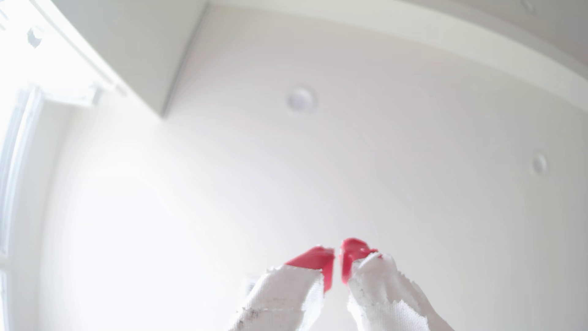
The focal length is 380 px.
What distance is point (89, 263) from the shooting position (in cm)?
51.6

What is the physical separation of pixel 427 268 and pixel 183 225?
0.363 metres

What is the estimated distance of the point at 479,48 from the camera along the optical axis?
52.3 cm

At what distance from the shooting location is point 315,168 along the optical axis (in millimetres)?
532

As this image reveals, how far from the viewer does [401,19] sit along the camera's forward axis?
1.705 ft

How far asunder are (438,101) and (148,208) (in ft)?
1.544

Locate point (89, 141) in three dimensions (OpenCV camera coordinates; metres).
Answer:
(-0.372, -0.055, 0.540)

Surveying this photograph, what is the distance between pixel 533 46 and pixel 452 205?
0.303m

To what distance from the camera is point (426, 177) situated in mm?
532

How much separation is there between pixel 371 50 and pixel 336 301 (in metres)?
0.377

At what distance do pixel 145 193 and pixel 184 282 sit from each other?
14.6cm

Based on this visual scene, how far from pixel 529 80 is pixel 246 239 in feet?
1.801

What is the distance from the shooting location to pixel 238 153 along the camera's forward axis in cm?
53.4

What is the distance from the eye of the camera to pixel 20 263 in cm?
46.7

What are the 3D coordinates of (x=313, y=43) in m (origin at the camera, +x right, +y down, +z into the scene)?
(0.007, -0.201, 0.553)

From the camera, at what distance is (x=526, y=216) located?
1.719 ft

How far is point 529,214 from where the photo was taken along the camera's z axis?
20.63 inches

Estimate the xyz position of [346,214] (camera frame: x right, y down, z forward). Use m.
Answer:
(0.052, 0.058, 0.526)
